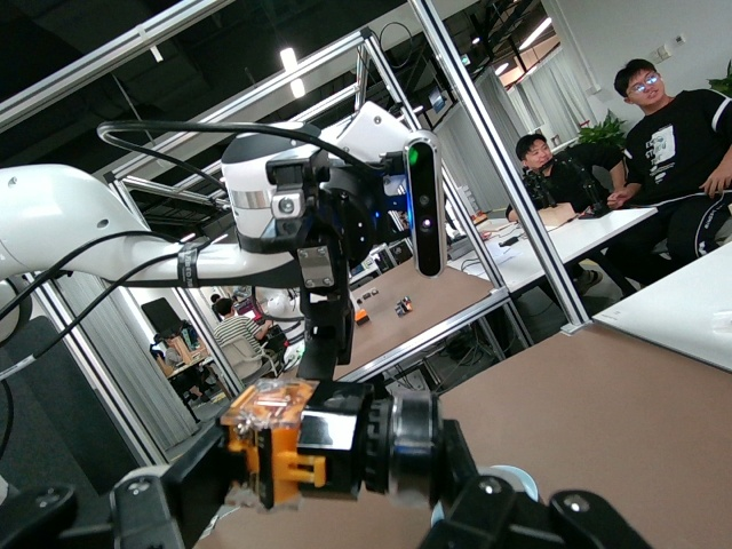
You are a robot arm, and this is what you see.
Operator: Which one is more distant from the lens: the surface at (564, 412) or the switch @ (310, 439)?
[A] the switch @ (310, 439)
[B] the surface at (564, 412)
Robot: B
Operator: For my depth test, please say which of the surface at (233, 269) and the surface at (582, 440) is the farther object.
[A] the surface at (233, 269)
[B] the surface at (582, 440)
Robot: B
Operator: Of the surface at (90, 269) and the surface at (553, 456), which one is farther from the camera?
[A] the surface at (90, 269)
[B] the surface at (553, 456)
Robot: B
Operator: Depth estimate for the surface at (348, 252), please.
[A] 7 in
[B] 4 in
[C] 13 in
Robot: C
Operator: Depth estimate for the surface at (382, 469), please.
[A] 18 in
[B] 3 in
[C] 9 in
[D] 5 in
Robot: D
